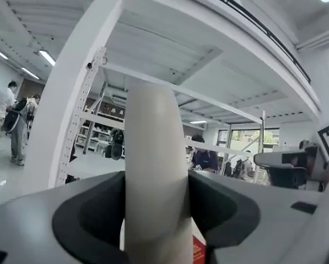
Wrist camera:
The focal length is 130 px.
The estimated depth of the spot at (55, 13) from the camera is 3.7 ft.
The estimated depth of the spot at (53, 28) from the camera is 4.8 ft.
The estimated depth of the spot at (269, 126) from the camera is 13.6 ft.
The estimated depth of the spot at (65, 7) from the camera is 3.5 ft.
